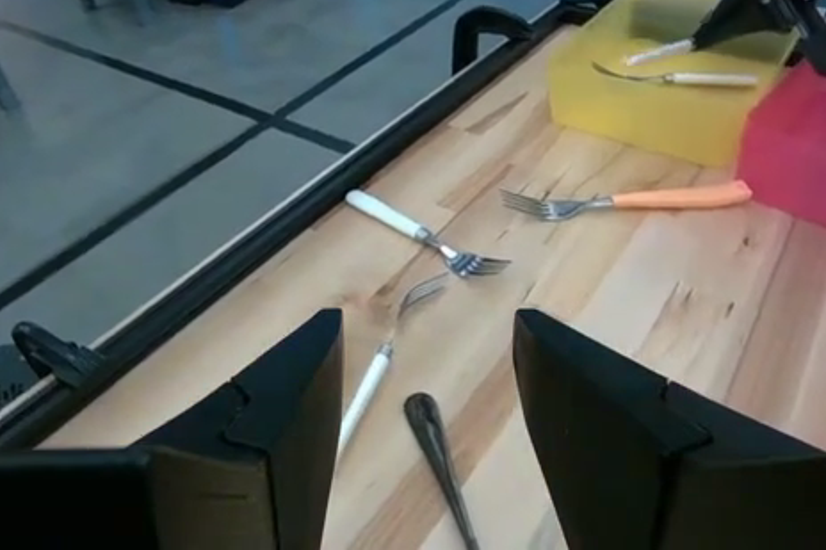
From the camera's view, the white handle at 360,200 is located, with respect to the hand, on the left.
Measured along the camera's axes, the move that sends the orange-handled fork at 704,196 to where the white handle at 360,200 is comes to 28.0cm left, 0.1cm down and 3.8cm forward.
